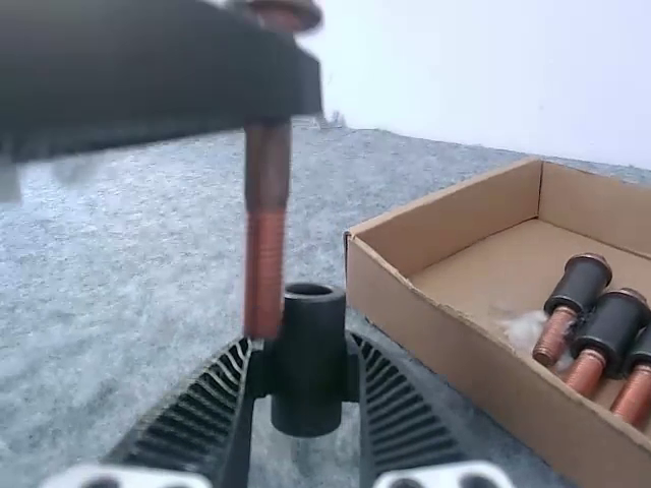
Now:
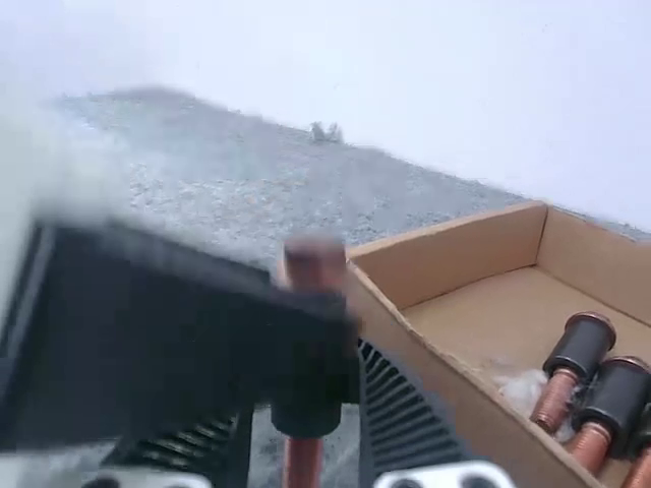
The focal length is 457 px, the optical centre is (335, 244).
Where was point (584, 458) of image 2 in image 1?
[581, 381]
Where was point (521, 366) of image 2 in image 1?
[523, 309]
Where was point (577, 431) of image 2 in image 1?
[575, 358]
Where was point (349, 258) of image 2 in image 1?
[354, 234]
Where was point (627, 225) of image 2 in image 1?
[631, 166]
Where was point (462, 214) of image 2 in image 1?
[466, 179]
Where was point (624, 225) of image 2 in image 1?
[628, 166]
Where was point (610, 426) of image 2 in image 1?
[605, 351]
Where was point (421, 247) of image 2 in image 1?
[421, 215]
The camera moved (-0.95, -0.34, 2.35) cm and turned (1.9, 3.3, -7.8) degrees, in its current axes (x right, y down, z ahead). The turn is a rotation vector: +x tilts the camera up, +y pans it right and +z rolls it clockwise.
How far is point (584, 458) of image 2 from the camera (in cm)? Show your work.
In image 1: (581, 381)
Lens distortion: small
With the camera's turn undone = (581, 381) rotated by (-1.9, -3.3, 7.8) degrees = (529, 424)
Disparity in x = 529 - 584 = -55 px
Pixels from centre = 529 - 335 = 194 px
Depth = (focal length * move right - pixels from centre * move ahead) / disparity = (457 * (-0.95) - 194 * 2.35) / (-55) = (-434.15 - 455.9) / (-55) = -890.05 / (-55) = 16.2 cm
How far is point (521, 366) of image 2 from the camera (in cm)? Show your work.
In image 1: (523, 309)
Lens distortion: small
With the camera's turn undone = (523, 309) rotated by (-1.9, -3.3, 7.8) degrees = (483, 346)
Disparity in x = 483 - 521 = -38 px
Pixels from centre = 483 - 335 = 148 px
Depth = (focal length * move right - pixels from centre * move ahead) / disparity = (457 * (-0.95) - 148 * 2.35) / (-38) = (-434.15 - 347.8) / (-38) = -781.95 / (-38) = 20.6 cm
